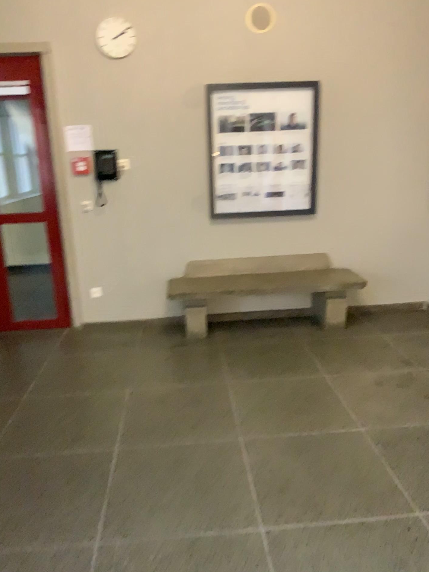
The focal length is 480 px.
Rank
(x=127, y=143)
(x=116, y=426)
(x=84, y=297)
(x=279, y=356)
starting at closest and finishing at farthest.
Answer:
(x=116, y=426), (x=279, y=356), (x=127, y=143), (x=84, y=297)

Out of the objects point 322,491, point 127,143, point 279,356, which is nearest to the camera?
point 322,491

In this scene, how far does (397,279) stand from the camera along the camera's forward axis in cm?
466

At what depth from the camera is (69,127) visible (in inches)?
160

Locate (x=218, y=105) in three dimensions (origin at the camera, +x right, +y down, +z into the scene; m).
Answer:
(0.03, -1.54, 4.10)

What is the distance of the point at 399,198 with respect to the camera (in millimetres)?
4461

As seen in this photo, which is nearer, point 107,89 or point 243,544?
point 243,544

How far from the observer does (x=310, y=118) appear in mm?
4200

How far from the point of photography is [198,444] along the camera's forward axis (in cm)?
267

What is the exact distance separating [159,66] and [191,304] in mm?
2010

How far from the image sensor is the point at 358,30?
160 inches

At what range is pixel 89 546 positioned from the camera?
6.54 ft

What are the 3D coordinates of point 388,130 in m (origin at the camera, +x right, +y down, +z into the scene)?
(1.55, -1.39, 4.29)

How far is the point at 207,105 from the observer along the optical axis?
4106mm

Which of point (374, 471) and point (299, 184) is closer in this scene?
point (374, 471)

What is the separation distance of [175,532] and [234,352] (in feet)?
6.52

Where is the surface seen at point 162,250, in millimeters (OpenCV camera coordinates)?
(-481, -328, 4405)

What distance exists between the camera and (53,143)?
411 centimetres

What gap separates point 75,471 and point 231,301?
224cm

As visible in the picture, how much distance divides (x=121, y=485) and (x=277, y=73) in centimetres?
342

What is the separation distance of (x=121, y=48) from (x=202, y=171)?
1.18 m

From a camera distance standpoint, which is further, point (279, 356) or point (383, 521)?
point (279, 356)

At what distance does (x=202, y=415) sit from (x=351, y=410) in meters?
0.91
